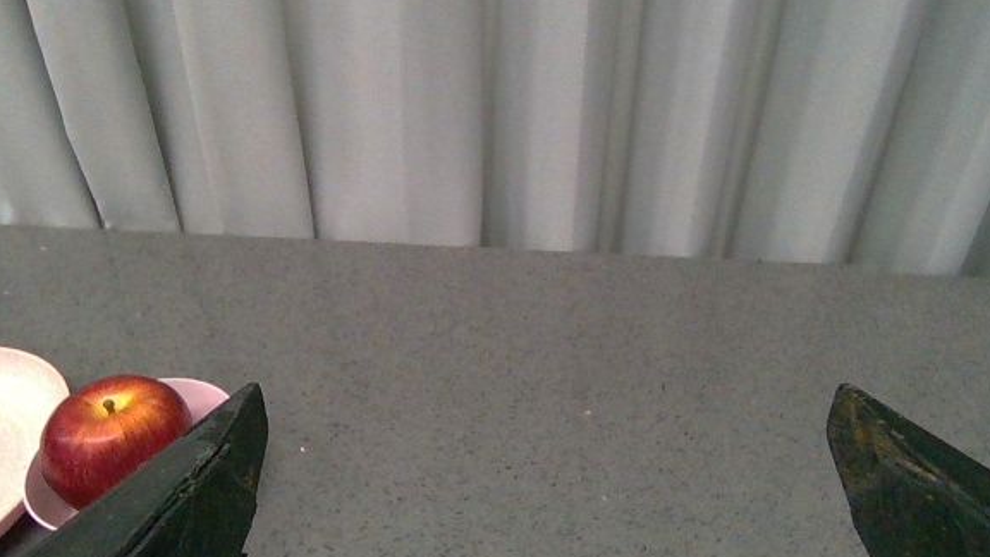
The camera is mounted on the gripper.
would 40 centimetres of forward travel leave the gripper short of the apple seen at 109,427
nope
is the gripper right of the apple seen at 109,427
yep
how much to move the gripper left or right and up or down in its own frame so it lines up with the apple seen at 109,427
21.6 centimetres left, 20.8 centimetres down
